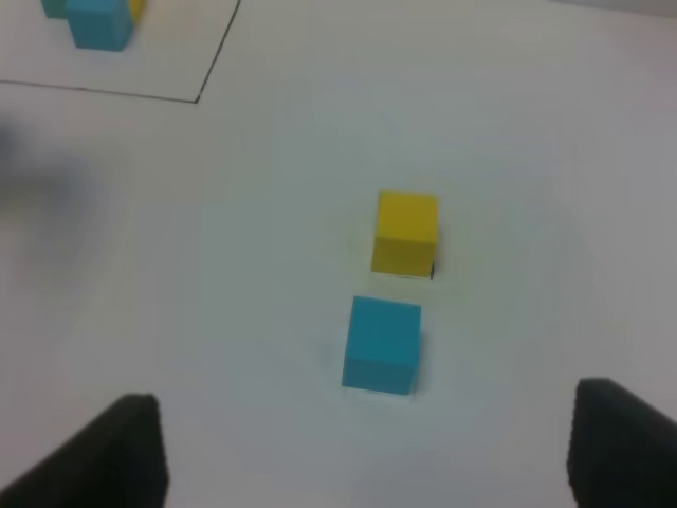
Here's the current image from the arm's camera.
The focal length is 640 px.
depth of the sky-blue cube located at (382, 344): 0.363 m
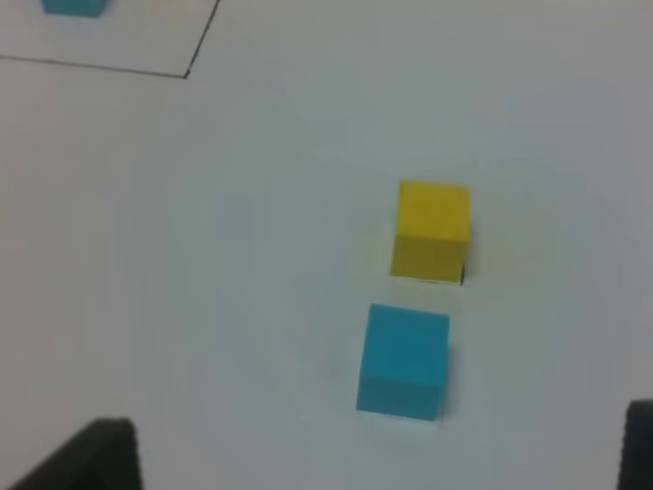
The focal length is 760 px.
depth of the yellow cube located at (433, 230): 0.412 m
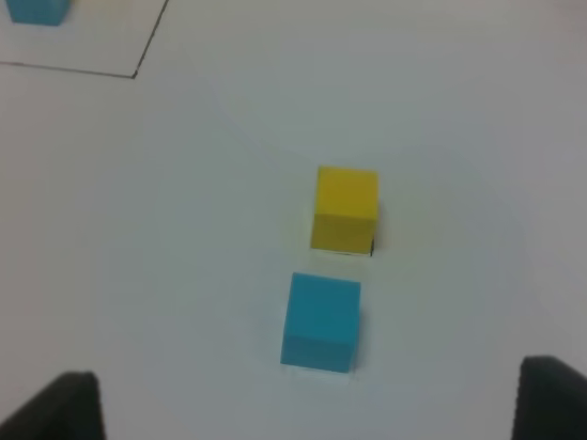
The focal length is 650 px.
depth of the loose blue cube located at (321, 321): 0.363 m
